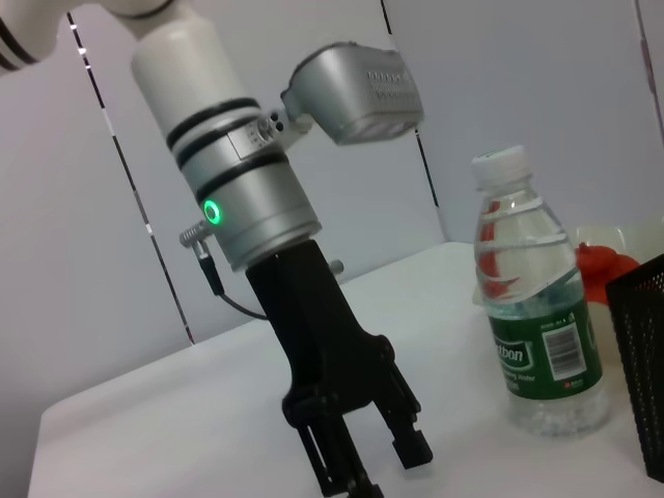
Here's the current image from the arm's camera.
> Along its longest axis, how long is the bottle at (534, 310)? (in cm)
17.9
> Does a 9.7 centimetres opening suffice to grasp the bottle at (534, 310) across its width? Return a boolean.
true
